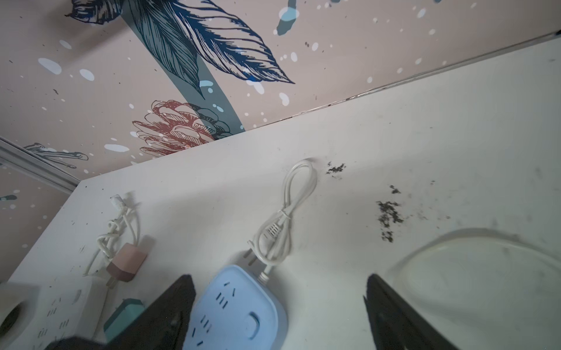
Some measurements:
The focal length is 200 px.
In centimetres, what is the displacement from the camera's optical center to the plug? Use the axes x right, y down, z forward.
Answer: -1.8, 8.8, 27.1
